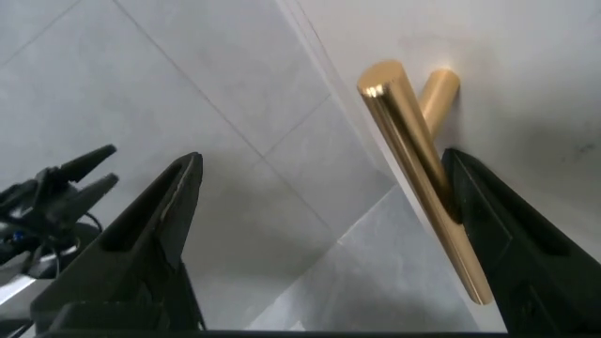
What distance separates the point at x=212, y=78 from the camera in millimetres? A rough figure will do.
545 mm.

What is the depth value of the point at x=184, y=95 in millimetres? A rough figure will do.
541 mm.

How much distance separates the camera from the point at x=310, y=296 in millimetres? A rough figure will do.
855 mm.

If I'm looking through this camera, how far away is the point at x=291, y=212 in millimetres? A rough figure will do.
770 mm.

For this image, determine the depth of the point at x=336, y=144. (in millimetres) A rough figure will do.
716 mm.

